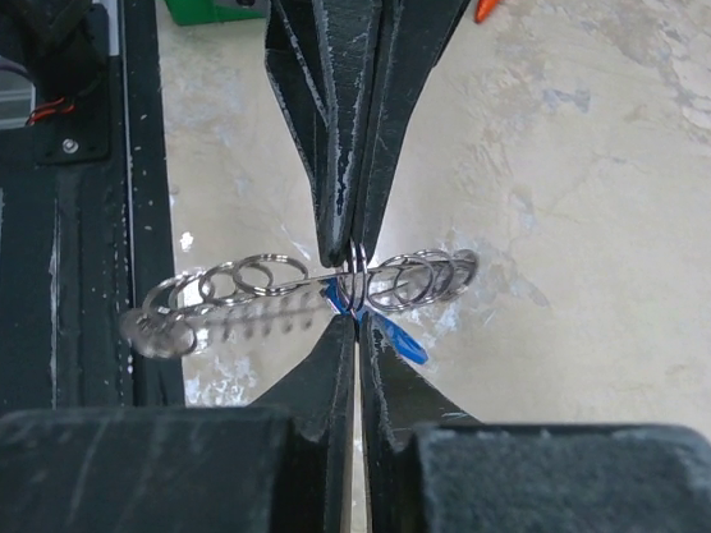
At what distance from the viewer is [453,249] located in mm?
485

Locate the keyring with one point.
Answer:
(261, 280)

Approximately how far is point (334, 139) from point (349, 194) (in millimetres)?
14

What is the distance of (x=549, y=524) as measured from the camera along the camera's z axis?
0.096ft

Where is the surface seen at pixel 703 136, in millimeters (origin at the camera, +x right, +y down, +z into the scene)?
(389, -146, 550)

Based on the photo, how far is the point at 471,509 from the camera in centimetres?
3.0

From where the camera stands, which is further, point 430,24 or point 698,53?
point 698,53

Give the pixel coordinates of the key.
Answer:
[398,336]

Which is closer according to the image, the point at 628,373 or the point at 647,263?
the point at 628,373

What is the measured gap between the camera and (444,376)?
44.3 centimetres

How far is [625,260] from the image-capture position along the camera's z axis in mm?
492

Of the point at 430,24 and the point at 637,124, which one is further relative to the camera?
the point at 637,124

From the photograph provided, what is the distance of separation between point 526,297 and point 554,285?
32 mm

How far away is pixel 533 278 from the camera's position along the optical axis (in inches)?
18.89

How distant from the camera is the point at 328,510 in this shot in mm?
57

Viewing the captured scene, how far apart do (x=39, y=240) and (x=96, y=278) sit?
6.5 centimetres

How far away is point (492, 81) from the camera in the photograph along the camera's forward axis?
0.56 metres

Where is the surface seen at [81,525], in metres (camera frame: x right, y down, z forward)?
(-0.016, 0.015, 0.030)

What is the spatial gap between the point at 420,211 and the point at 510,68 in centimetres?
21.7
